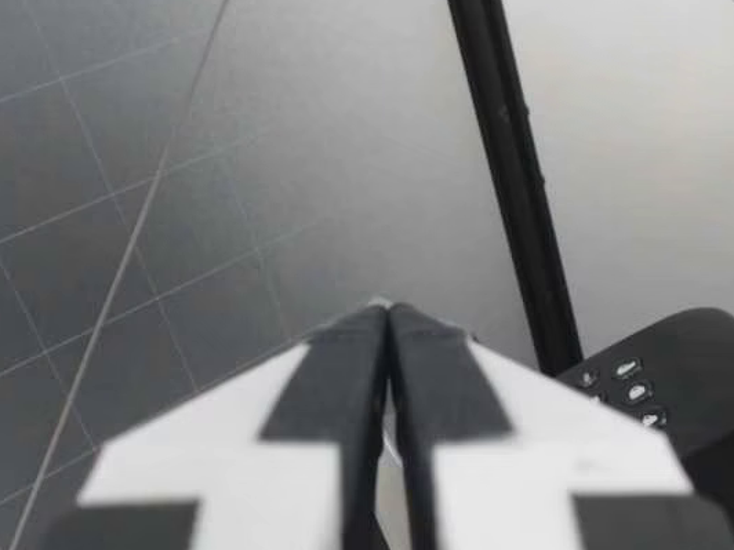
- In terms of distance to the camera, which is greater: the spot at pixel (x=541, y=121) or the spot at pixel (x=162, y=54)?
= spot at pixel (x=541, y=121)
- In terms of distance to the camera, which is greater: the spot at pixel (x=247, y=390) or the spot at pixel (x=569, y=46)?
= spot at pixel (x=569, y=46)
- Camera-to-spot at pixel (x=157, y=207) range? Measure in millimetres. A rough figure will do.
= 370
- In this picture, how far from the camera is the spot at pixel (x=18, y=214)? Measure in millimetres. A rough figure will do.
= 342
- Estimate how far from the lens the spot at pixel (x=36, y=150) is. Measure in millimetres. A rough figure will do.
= 341
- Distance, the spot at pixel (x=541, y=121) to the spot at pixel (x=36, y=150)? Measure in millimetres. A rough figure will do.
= 247
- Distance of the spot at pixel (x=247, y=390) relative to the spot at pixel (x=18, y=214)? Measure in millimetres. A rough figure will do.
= 289
